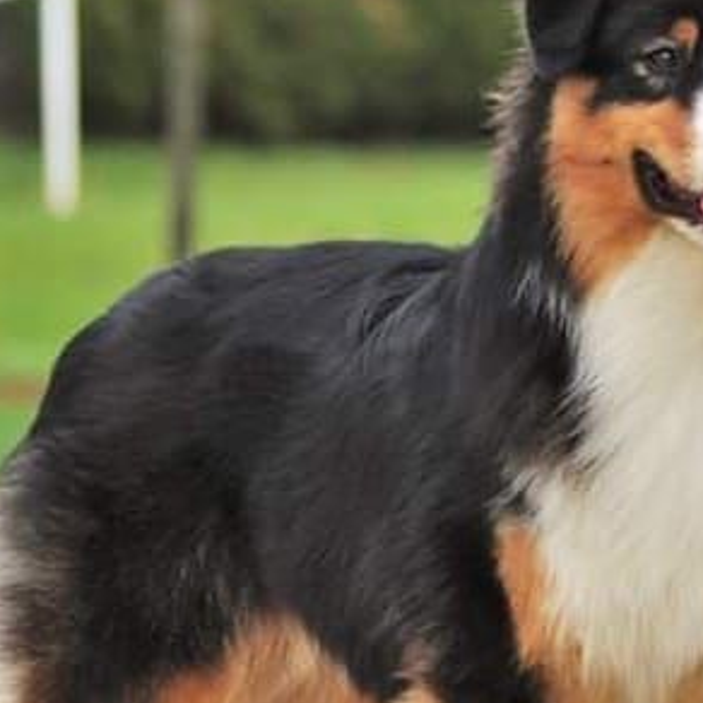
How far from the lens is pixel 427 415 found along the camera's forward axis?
238 inches

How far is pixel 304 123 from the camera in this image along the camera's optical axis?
42035mm

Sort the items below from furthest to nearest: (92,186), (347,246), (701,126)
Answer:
(92,186) → (347,246) → (701,126)

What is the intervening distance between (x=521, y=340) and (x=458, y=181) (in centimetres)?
3013

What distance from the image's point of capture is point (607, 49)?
226 inches

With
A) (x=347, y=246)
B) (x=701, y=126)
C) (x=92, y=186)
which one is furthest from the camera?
(x=92, y=186)

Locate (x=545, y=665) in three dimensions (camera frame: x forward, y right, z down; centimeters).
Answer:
(579, 34, 55)

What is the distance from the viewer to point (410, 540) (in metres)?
5.96

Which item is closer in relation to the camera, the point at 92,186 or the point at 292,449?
the point at 292,449

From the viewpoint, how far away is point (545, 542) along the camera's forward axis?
5.77 metres

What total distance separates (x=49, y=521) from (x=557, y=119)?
149cm

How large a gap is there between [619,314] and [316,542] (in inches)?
33.8

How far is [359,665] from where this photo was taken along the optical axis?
6162 mm

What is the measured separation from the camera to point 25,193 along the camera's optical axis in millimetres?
39827

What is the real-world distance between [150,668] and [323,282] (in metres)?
0.83

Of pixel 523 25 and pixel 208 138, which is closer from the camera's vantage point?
pixel 523 25

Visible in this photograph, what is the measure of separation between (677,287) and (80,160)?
3600cm

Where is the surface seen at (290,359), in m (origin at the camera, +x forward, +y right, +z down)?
(6.47, -0.12, 0.02)

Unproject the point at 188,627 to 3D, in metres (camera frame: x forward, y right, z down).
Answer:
(6.48, -0.32, 0.54)

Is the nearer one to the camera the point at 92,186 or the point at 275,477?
the point at 275,477

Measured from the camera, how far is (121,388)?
6.62 meters

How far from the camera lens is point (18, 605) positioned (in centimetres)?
666

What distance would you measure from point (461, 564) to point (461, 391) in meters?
0.31
